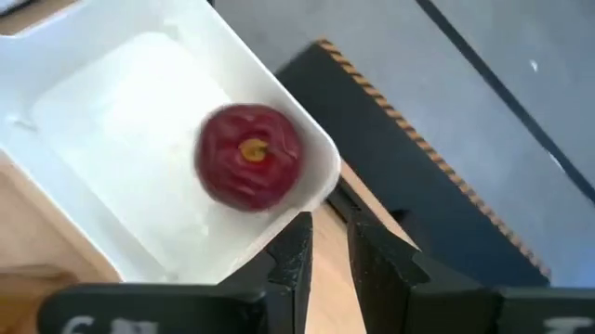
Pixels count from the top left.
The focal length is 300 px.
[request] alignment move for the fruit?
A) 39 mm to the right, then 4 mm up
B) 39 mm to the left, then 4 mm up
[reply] B
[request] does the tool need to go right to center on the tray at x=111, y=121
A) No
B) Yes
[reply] A
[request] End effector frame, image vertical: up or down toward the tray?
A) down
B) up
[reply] B
